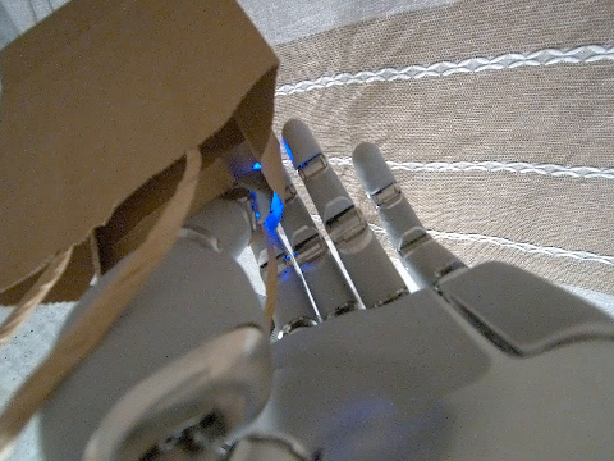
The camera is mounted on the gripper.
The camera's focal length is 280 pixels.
Query: How far away does pixel [577, 179] sit from the point where this was shot? [inches]
Result: ~12.5 inches
Query: what depth is pixel [343, 76] at
[inches]
Result: ~14.7 inches
Query: Quick sanity check: pixel [472, 258] more than 7 inches out from the camera?
Result: Yes
